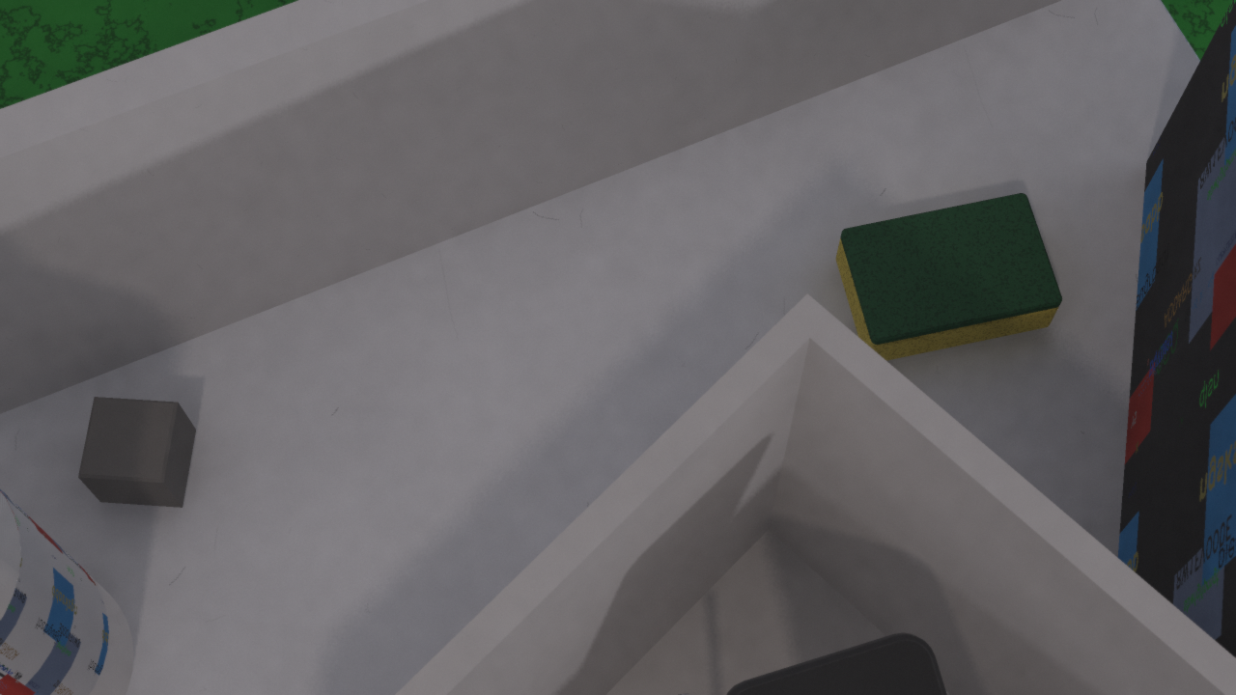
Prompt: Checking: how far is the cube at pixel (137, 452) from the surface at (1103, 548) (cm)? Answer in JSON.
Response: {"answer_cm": 42.0}

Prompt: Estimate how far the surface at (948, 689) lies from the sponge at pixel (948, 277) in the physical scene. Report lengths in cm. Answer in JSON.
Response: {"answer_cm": 18.5}

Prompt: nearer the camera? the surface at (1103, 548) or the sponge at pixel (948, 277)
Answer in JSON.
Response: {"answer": "surface at (1103, 548)"}

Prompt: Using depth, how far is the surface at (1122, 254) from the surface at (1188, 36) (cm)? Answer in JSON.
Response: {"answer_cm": 101.1}

